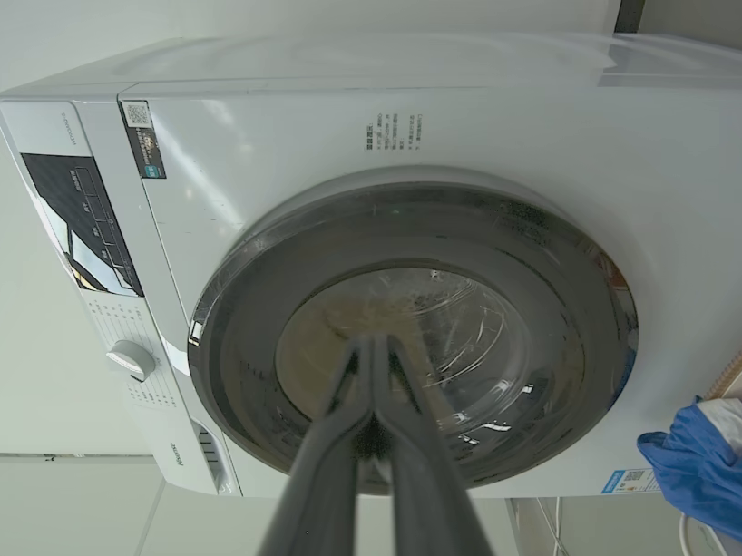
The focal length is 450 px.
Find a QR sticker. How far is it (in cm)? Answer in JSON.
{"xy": [144, 140], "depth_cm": 39.0}
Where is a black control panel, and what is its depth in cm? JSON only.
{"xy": [81, 222], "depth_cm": 45.1}
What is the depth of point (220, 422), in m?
0.547
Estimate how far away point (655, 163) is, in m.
0.397
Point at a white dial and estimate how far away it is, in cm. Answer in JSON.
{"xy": [132, 359], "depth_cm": 54.2}
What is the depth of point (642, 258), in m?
0.456
